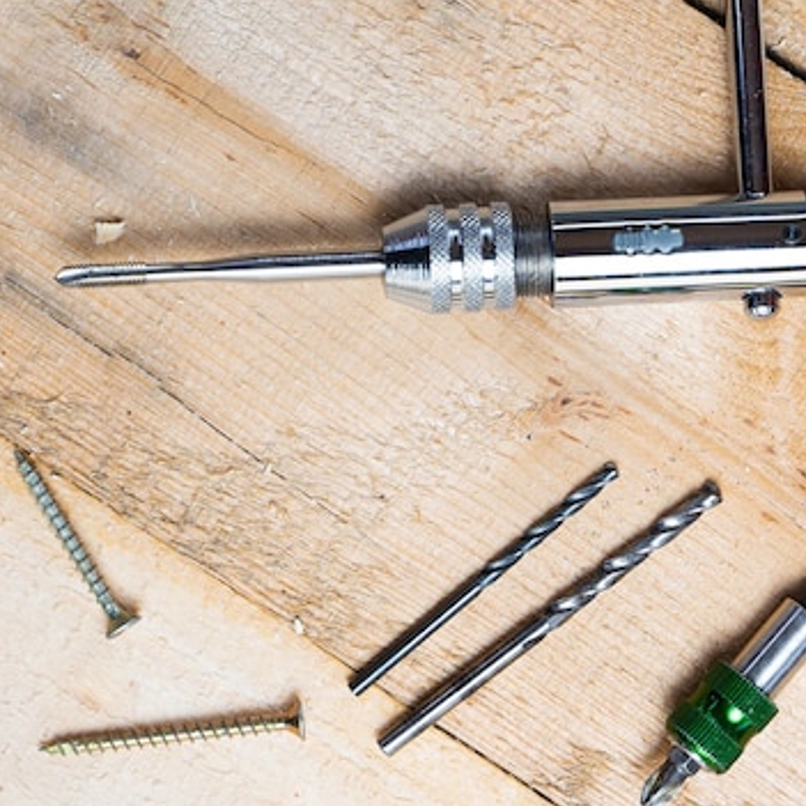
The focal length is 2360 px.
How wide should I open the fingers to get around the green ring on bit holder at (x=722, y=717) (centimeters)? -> About 1.7 cm.
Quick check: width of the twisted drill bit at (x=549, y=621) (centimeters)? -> About 0.4 cm.
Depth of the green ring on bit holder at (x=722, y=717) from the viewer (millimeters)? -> About 429 mm.
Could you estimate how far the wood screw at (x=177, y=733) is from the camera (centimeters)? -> About 43.9 cm.
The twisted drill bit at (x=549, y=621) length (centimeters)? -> About 7.9 cm.
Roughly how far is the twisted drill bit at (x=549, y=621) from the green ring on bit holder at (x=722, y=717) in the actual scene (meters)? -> About 0.037 m.
